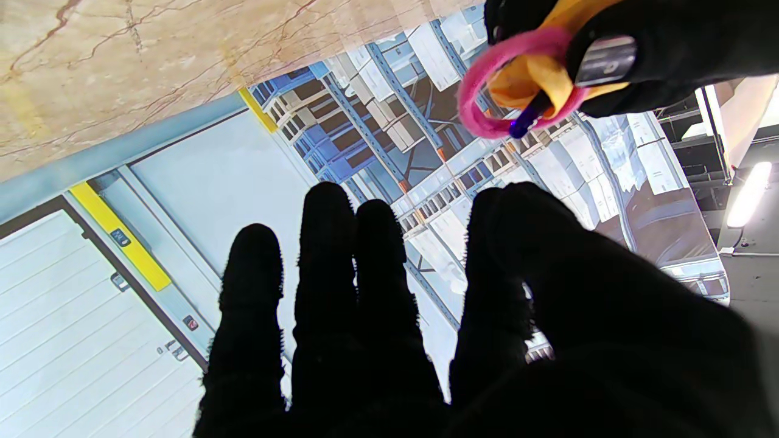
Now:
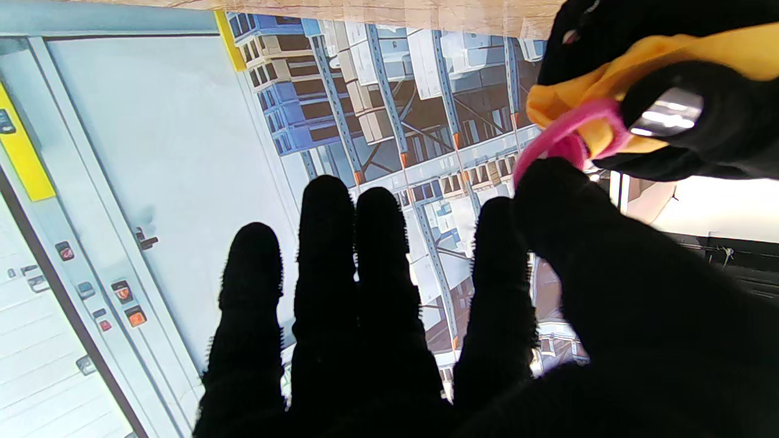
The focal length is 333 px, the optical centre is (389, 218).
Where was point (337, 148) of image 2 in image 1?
[376, 166]
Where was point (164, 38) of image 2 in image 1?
[209, 129]
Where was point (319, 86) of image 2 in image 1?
[343, 117]
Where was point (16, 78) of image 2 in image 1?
[119, 202]
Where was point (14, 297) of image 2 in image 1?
[166, 368]
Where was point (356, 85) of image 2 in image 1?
[375, 103]
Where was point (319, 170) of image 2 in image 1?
[366, 192]
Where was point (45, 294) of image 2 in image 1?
[187, 360]
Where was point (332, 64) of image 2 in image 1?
[348, 94]
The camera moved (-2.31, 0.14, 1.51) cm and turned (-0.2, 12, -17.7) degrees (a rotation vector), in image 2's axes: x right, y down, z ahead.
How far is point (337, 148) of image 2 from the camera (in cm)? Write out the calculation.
In image 1: (376, 166)
Lens distortion: small
Without the rotation = (376, 166) rotated by (0.2, -12, 17.7) degrees = (323, 151)
Disparity in x = 323 - 337 = -14 px
Pixels from centre = 323 - 389 = -66 px
Depth = (focal length * move right - pixels from centre * move ahead) / disparity = (333 * (-2.31) - (-66) * 1.51) / (-14) = (-769.23 - (-99.66)) / (-14) = -669.57 / (-14) = 47.8 cm
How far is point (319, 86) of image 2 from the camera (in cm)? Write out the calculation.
In image 1: (343, 117)
Lens distortion: small
Without the rotation = (343, 117) rotated by (0.2, -12, 17.7) degrees = (305, 91)
Disparity in x = 305 - 319 = -14 px
Pixels from centre = 305 - 389 = -84 px
Depth = (focal length * move right - pixels from centre * move ahead) / disparity = (333 * (-2.31) - (-84) * 1.51) / (-14) = (-769.23 - (-126.84)) / (-14) = -642.39 / (-14) = 45.9 cm
